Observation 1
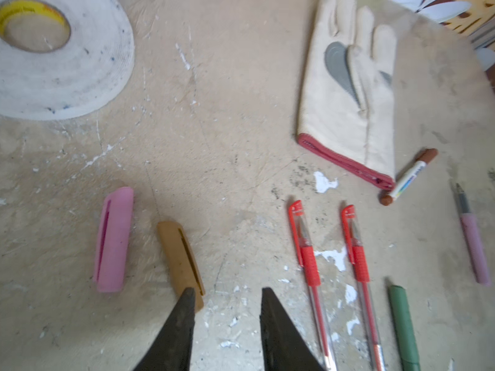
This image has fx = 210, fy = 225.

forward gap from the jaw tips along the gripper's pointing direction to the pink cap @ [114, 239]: 0.036m
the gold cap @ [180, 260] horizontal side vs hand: Left
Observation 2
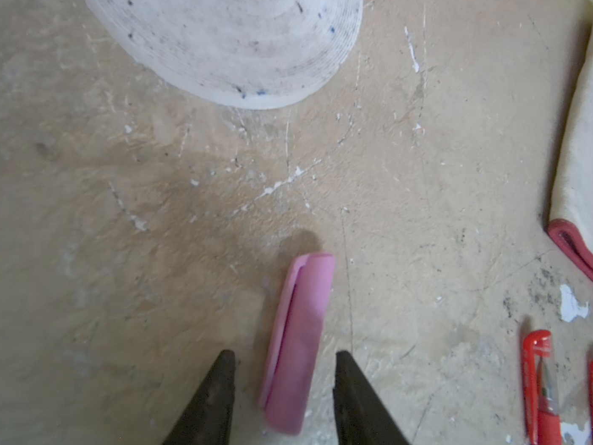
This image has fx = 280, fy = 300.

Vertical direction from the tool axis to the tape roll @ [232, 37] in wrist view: Up
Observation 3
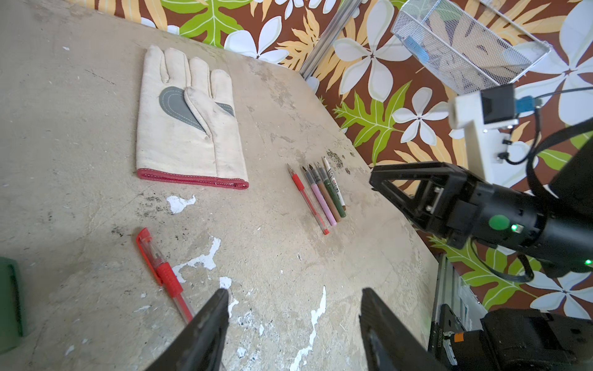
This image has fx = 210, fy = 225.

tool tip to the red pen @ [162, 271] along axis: 0.071m
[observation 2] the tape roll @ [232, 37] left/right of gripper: Left
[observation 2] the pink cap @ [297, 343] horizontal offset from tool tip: Right by 0.006m
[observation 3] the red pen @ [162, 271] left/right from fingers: Left by 0.115m
